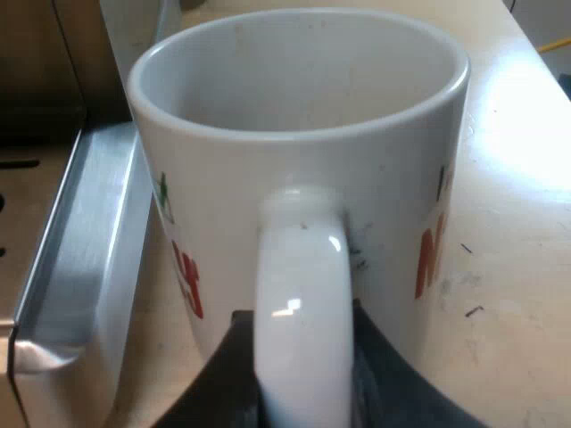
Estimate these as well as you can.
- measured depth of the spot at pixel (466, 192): 12 in.
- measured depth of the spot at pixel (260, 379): 3 in.
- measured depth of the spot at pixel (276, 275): 4 in.
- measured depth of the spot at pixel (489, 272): 11 in.
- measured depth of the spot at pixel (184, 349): 9 in.
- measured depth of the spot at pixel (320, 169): 4 in.
